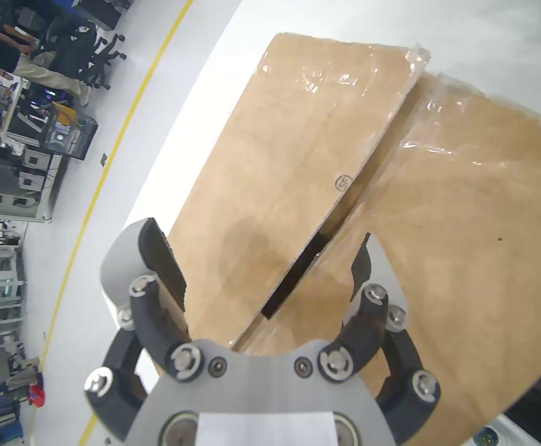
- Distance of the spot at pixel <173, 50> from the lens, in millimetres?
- 1575 mm
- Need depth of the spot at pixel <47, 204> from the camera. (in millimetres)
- 2781 mm
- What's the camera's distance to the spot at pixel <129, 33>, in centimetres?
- 203.4 cm
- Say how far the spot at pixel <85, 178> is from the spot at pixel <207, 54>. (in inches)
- 75.2 in
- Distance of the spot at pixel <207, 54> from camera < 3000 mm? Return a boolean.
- true
